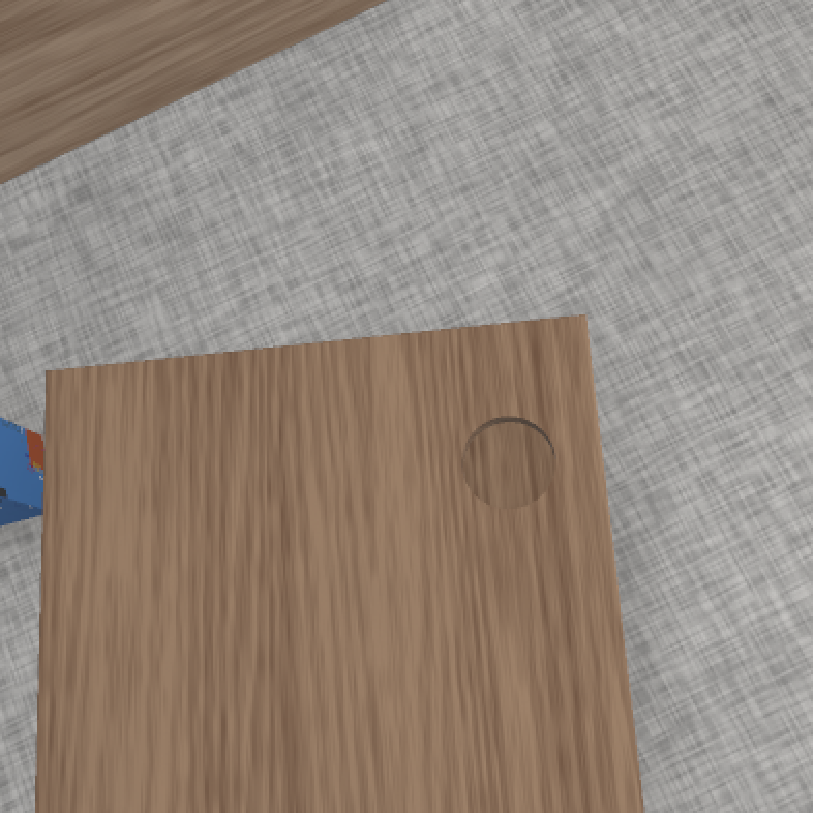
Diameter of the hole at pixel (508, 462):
3.5 centimeters
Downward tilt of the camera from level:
74°
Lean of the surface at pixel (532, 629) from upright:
90°
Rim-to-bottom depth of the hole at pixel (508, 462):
0.9 centimeters
